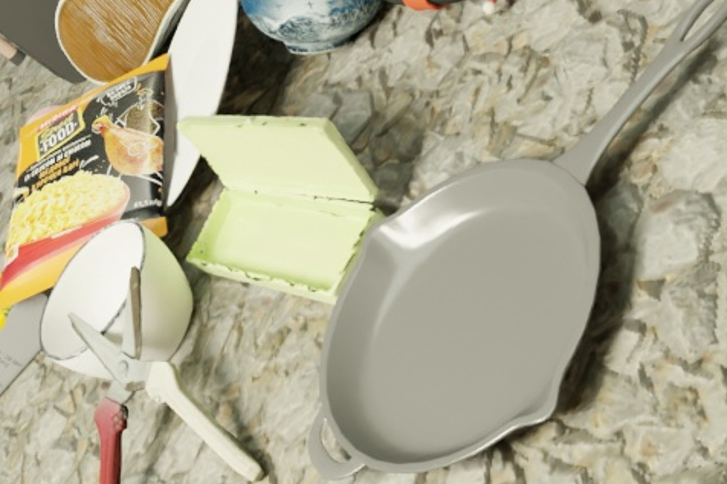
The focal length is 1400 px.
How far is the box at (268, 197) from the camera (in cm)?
95.5
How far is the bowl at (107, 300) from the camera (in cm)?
101.9
